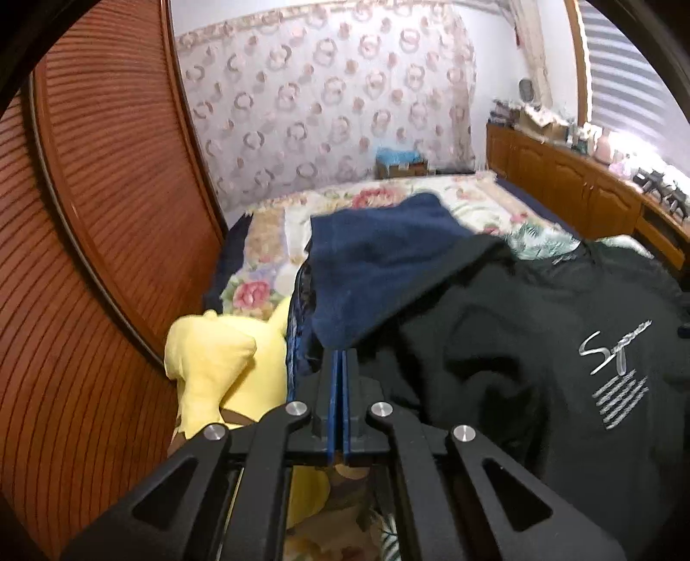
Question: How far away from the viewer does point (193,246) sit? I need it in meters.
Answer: 0.834 m

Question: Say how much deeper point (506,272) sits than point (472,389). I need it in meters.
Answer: 0.057 m

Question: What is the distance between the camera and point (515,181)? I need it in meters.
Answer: 1.649 m

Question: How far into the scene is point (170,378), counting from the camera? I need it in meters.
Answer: 0.344 m

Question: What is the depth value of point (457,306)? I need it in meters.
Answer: 0.150 m

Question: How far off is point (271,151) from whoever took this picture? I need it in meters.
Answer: 1.720 m

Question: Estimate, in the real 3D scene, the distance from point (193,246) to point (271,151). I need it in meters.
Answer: 1.229 m

